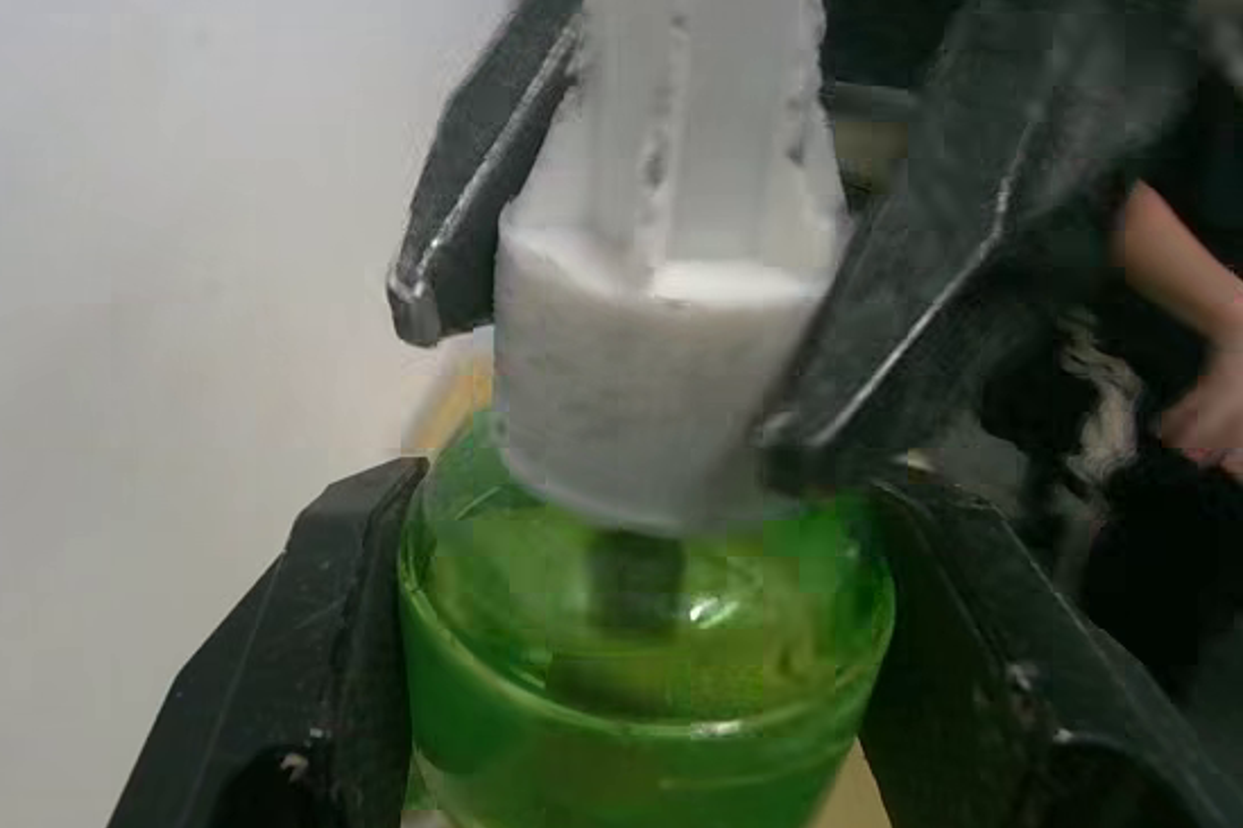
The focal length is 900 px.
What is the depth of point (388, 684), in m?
0.070
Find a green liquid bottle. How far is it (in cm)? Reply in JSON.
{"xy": [639, 704], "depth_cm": 6.4}
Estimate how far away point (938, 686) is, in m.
0.067
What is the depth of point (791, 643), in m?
0.066
